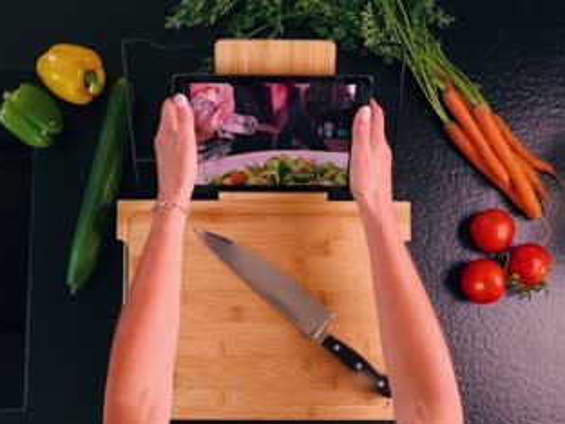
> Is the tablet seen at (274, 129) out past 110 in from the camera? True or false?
false
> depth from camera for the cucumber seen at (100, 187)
around 123.3 cm
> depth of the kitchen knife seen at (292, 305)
around 120.8 cm
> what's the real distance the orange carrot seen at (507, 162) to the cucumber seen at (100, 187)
around 53.3 cm
